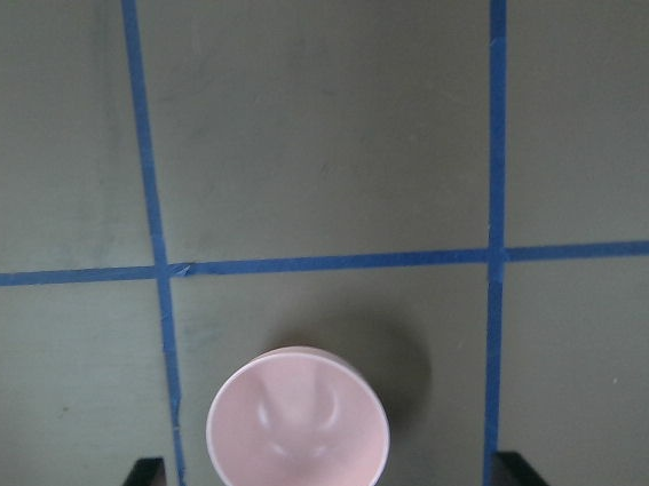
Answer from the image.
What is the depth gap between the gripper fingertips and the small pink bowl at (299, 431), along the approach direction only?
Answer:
231 mm or so.
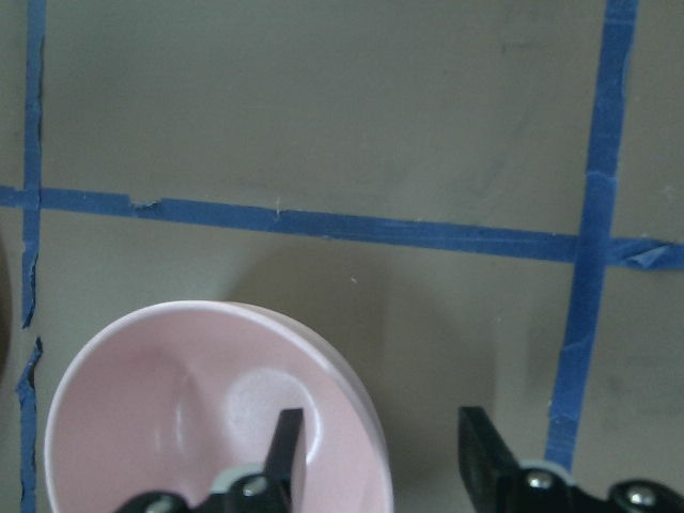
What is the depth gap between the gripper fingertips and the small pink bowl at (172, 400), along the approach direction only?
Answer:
48 mm or so.
